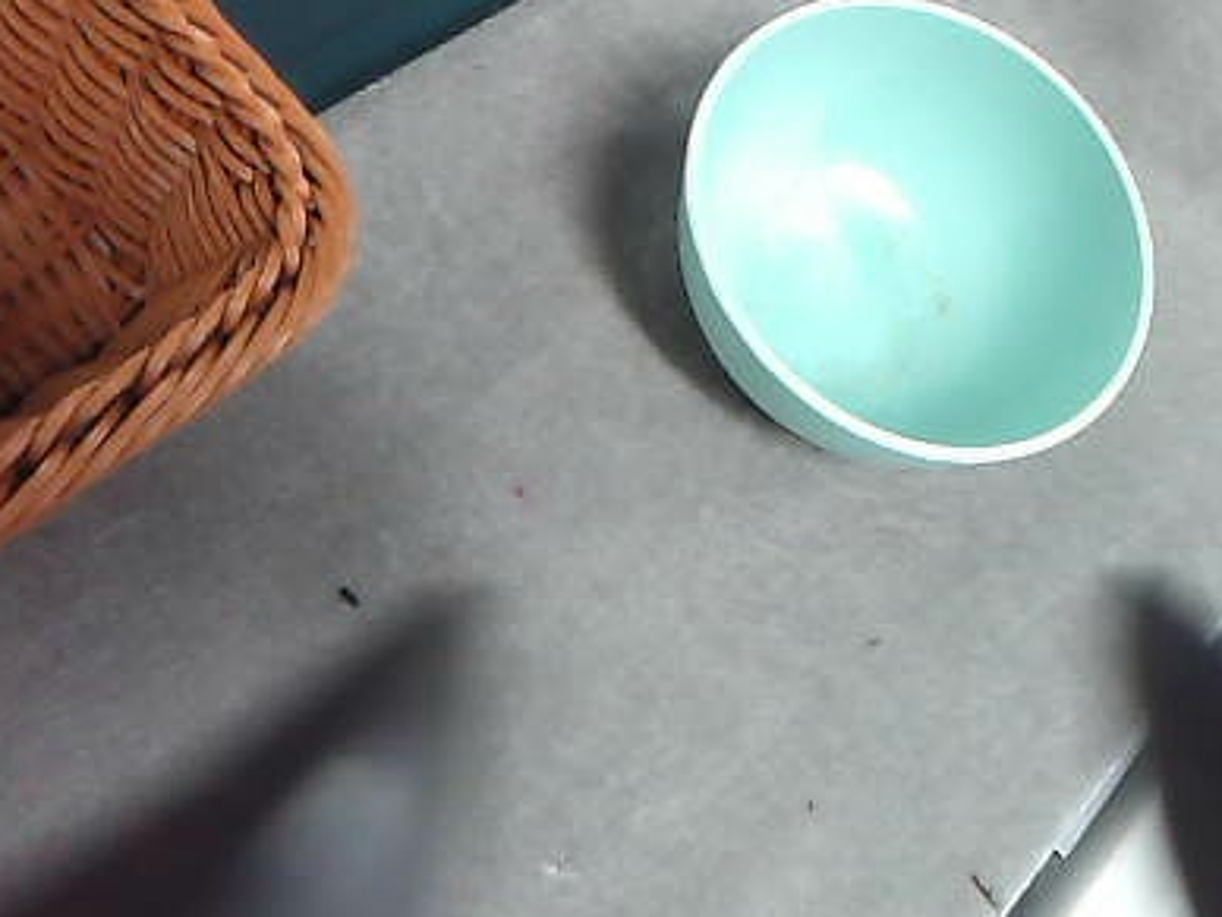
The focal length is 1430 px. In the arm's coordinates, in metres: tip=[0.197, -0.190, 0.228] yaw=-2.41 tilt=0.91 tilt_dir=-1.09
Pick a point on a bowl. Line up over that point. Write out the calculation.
Bowl: at (918, 231)
Going straight down, the gripper lands at: (506, 891)
Error right in the picture ≈ 0.096 m
Error up in the picture ≈ 0.170 m
Picture right, in the arm's axes = (cos(yaw), sin(yaw)) = (cos(-2.41), sin(-2.41)) = (-0.744, -0.668)
Picture up, in the arm's axes = (-sin(yaw), cos(yaw)) = (0.668, -0.744)
Move = error right · picture right + error up · picture up = 0.096 · (-0.744, -0.668) + 0.170 · (0.668, -0.744) = (0.042, -0.191) m
New position = tip + move = (0.197, -0.190) + (0.042, -0.191) = (0.239, -0.381) m
Length of the move = √(0.042² + (-0.191)²) = 0.196 m
Lined up before moving (within 0.02 m)? 0.196 ≥ 0.02, so no
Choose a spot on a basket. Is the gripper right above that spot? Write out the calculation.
Basket: at (23, 212)
Going straight down, the gripper lands at: (506, 891)
Error right in the picture ≈ -0.117 m
Error up in the picture ≈ 0.130 m
Picture right, in the arm's axes = (cos(yaw), sin(yaw)) = (cos(-2.41), sin(-2.41)) = (-0.744, -0.668)
Picture up, in the arm's axes = (-sin(yaw), cos(yaw)) = (0.668, -0.744)
Move = error right · picture right + error up · picture up = -0.117 · (-0.744, -0.668) + 0.130 · (0.668, -0.744) = (0.174, -0.019) m
New position = tip + move = (0.197, -0.190) + (0.174, -0.019) = (0.371, -0.209) m
Length of the move = √(0.174² + (-0.019)²) = 0.175 m
Lined up (within 0.02 m)? 0.175 ≥ 0.02, so no
